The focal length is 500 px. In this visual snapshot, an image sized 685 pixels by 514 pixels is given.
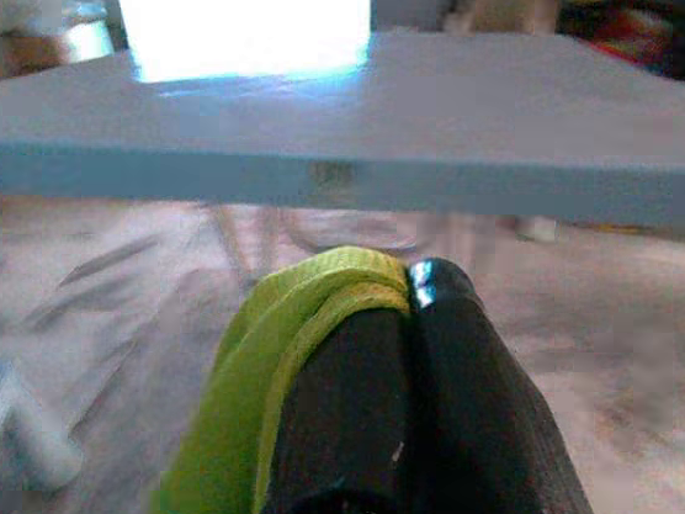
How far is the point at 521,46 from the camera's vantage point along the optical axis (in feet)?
2.689

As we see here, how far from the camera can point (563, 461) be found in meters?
0.062

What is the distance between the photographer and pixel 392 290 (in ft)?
0.254

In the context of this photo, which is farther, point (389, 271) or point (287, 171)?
point (287, 171)

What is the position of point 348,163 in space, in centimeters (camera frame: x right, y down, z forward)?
(0.4, -6.1, 32.5)

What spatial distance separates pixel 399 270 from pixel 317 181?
0.257 meters

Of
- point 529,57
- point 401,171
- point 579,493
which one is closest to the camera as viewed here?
point 579,493

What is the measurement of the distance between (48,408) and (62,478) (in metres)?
0.227

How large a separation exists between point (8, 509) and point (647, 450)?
1205 mm

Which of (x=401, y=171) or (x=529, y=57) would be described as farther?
(x=529, y=57)

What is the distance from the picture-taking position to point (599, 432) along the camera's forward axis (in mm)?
1005

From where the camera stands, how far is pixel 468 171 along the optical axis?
324 millimetres

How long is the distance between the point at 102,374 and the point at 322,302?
127.2 cm

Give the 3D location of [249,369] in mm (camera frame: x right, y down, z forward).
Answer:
(-14, 17, 75)

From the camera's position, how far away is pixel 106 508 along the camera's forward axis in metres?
0.909

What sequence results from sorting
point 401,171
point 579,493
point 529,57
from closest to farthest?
point 579,493
point 401,171
point 529,57

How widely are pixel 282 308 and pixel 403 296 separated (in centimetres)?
1.9

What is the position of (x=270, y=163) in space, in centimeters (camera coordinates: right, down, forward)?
(-4.8, -6.2, 32.9)

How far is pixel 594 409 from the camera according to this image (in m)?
1.053

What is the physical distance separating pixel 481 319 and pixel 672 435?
1.179 m

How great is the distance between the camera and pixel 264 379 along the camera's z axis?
74 millimetres

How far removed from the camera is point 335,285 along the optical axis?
75 mm
